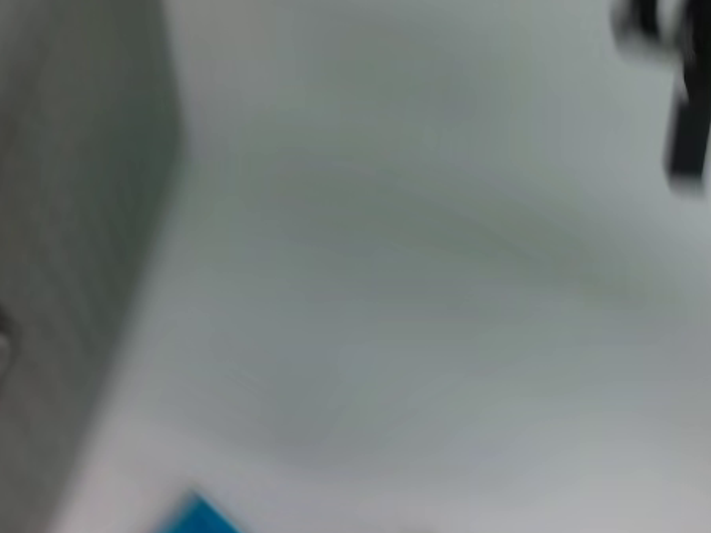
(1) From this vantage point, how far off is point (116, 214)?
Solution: 28.0 cm
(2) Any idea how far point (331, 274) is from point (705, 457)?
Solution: 13.3 cm
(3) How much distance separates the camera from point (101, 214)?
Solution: 26.7 cm
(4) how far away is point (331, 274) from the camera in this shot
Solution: 32.6 cm
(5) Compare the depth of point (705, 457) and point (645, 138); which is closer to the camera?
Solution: point (705, 457)
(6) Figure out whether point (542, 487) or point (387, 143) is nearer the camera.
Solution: point (542, 487)
